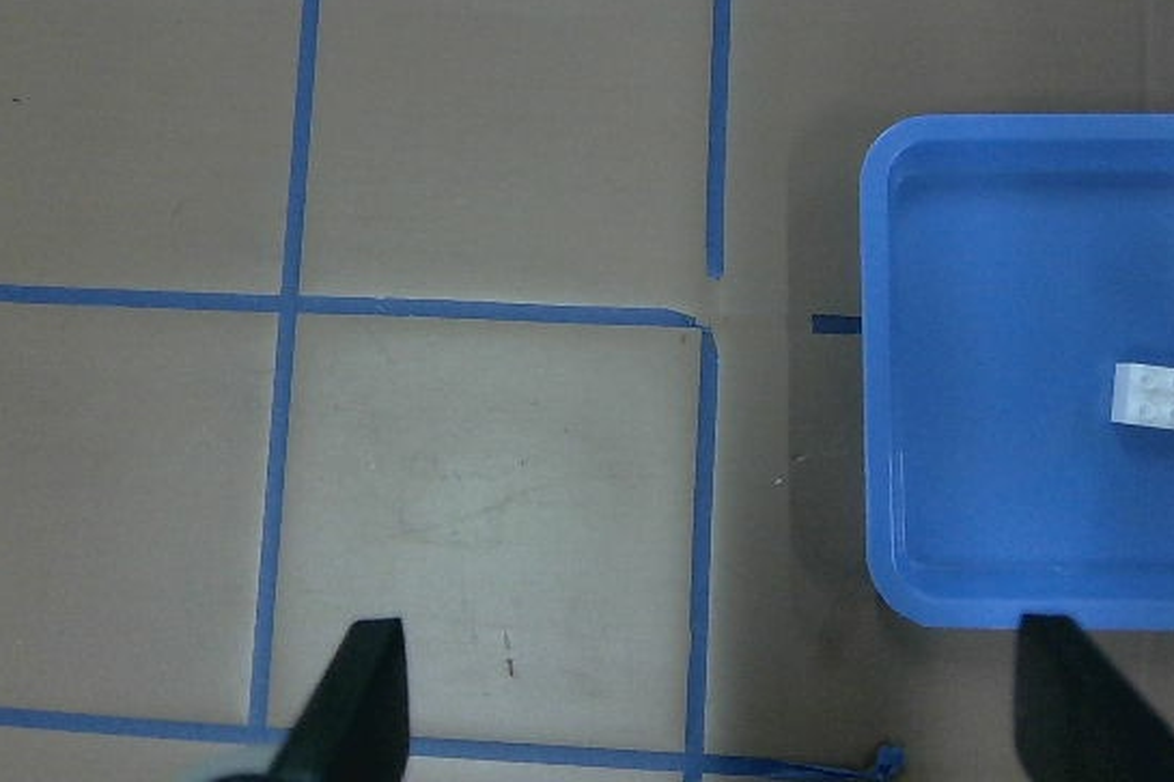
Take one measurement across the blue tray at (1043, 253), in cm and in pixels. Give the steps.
Physical size ≈ 26.1 cm
Opposite edges: (1092, 117), (1092, 625)
Size in the image = 625 - 117 = 508 px
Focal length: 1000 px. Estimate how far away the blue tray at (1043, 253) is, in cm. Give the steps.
Depth = focal length * physical size / size in the image = 1000 * 26.1 / 508 = 51.4 cm
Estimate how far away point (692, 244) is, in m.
0.564
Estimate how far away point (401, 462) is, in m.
0.561
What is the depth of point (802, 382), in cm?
55.3
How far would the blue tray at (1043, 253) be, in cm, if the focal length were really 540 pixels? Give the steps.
Depth = focal length * physical size / size in the image = 540 * 26.1 / 508 = 27.7 cm
